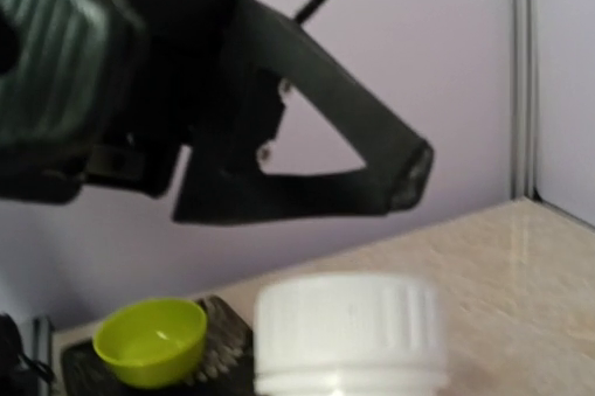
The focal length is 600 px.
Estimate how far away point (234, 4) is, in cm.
16.7
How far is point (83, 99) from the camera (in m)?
0.06
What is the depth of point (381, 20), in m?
0.78
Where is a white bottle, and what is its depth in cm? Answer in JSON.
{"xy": [351, 351], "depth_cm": 7.5}
